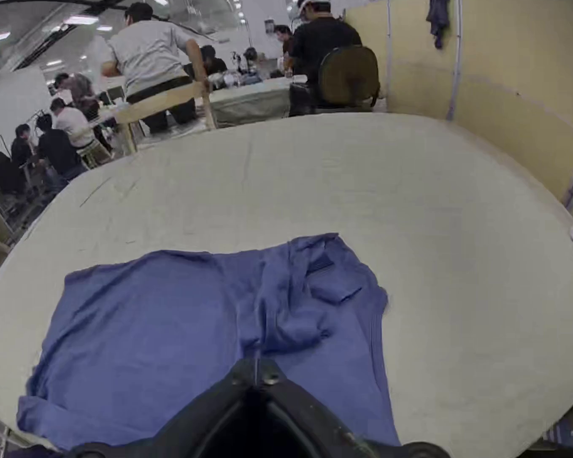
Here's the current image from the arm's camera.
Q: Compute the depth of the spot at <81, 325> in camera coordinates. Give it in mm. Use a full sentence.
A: From the viewpoint of this photo, the spot at <81, 325> is 294 mm away.
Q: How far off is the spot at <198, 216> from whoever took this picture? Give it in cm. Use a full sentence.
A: The spot at <198, 216> sits 50.2 cm from the camera.
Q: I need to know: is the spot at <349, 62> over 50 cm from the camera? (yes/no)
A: yes
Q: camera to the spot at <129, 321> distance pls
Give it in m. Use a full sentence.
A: The estimated depth of the spot at <129, 321> from the camera is 0.307 m.
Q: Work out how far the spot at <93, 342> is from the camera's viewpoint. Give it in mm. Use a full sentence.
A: Looking through the camera, the spot at <93, 342> is about 273 mm away.
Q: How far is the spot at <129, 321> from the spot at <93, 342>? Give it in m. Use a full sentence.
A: The spot at <93, 342> lies at a distance from the spot at <129, 321> of about 0.078 m.
